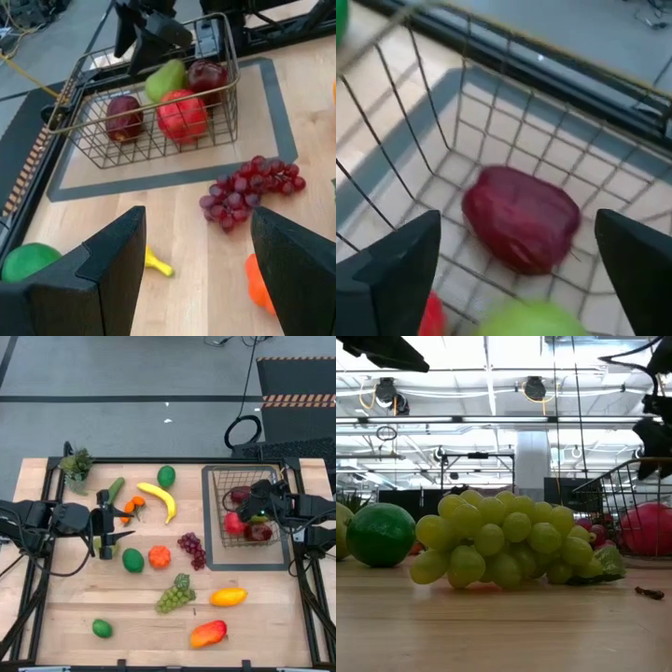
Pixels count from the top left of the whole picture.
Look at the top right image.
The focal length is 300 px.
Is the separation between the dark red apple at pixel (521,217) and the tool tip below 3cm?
nope
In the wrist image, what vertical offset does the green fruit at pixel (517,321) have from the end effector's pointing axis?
The green fruit at pixel (517,321) is 8.0cm down.
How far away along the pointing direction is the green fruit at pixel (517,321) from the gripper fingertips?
2.8cm ahead.
